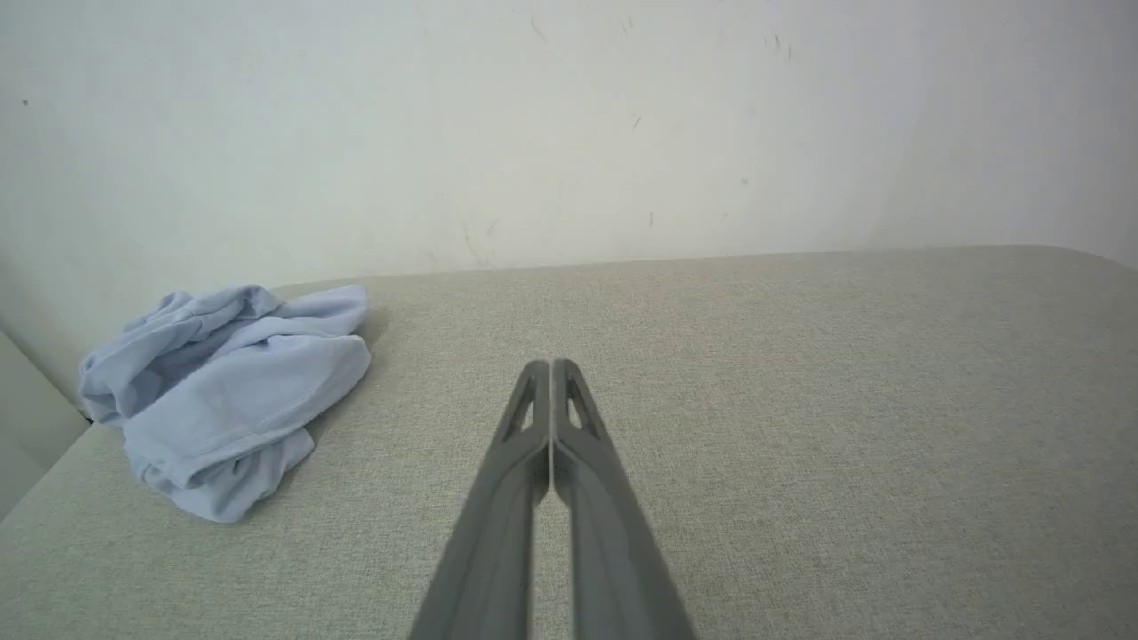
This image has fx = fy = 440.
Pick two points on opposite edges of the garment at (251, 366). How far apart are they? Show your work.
Real size ≈ 20.3 cm
Endpoints: (130, 463), (354, 286)
Apparent size = √((354 - 130)² + (463 - 286)²) = 285 px
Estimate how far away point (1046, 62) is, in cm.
51.7
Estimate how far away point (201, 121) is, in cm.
53.3
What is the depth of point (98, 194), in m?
0.58
